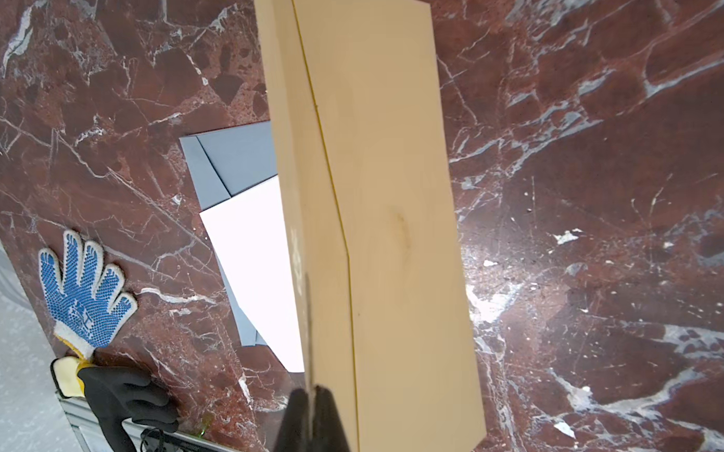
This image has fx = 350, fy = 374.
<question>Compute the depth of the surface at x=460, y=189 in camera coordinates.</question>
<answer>Approximately 26.3 centimetres.</answer>
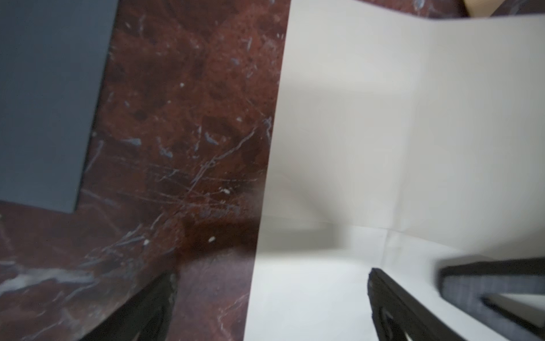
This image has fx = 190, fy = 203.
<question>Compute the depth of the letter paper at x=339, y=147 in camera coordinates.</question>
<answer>Approximately 10.6 centimetres.</answer>
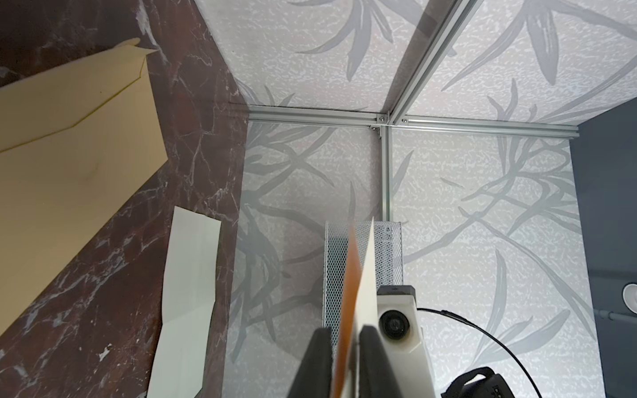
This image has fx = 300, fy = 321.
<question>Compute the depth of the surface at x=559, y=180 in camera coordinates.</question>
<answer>Approximately 81.6 centimetres.</answer>
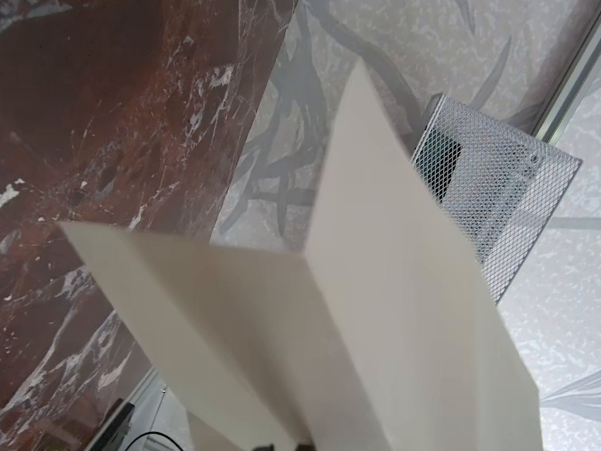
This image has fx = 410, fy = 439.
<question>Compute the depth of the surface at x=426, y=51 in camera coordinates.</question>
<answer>Approximately 58.5 centimetres.</answer>
